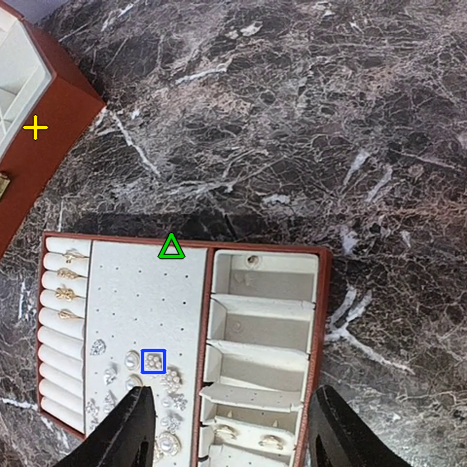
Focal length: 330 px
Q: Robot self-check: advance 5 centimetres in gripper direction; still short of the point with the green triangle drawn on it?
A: Yes.
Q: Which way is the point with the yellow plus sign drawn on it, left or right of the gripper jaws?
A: Left.
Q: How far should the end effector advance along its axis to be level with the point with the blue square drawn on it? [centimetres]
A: About 6.7 centimetres.
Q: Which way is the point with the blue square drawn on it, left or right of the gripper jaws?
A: Left.
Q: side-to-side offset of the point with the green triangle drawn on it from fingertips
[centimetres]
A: Left by 3.4 centimetres.
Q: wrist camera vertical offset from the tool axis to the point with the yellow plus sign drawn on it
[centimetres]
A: Up by 6.6 centimetres.
